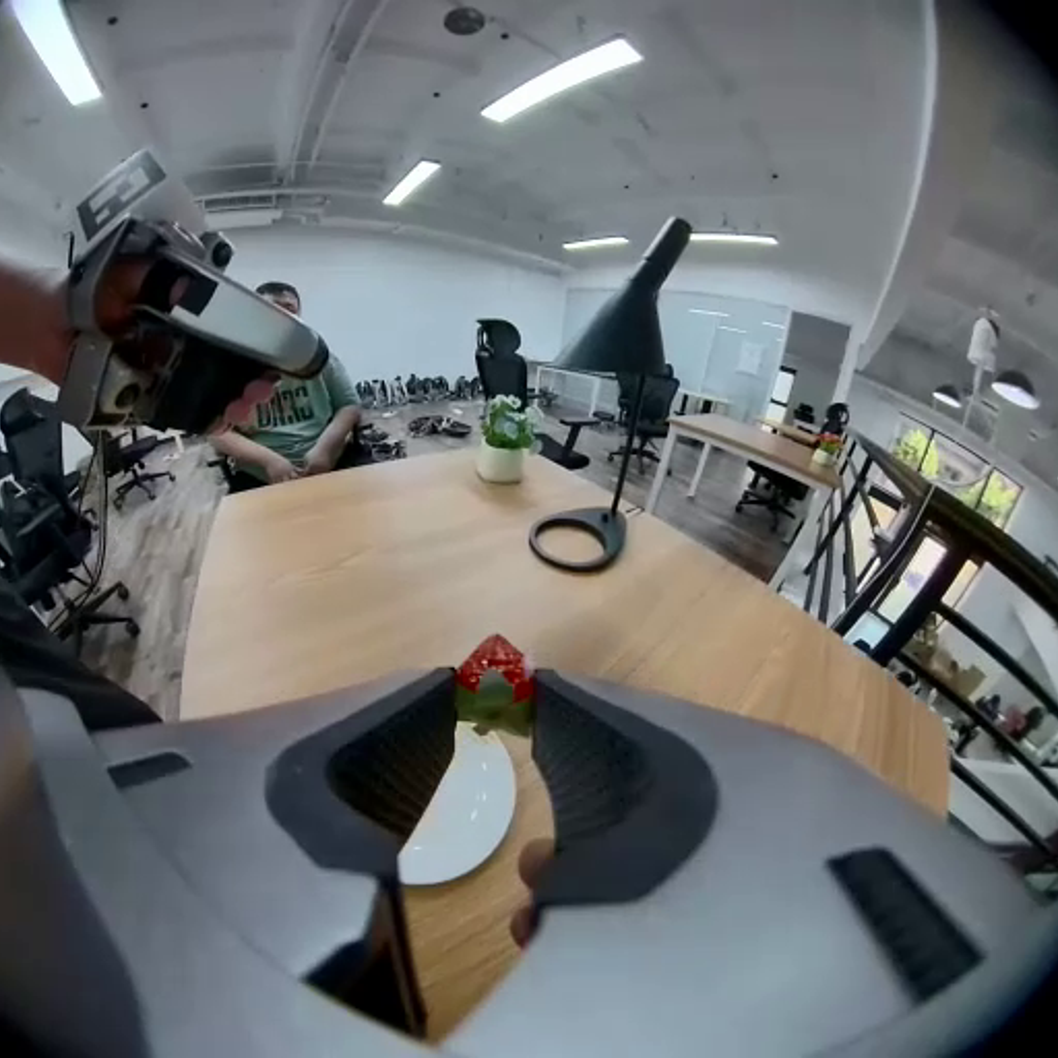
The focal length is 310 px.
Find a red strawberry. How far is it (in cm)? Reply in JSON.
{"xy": [492, 660], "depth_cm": 9.8}
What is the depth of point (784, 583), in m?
1.409
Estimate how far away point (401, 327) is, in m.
4.500
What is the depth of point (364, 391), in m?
4.522
